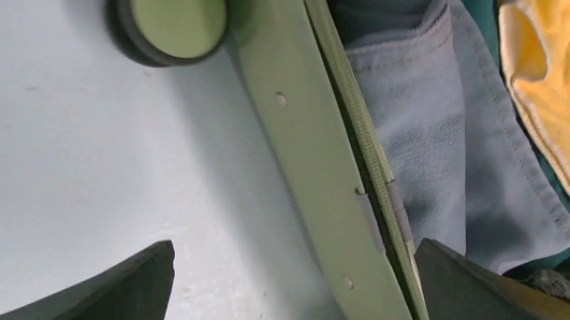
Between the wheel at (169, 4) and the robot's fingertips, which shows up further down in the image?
the robot's fingertips
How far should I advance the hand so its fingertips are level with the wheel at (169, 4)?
~10.5 cm
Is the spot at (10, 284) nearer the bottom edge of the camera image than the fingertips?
yes
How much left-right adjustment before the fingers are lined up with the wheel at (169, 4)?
5.7 cm left
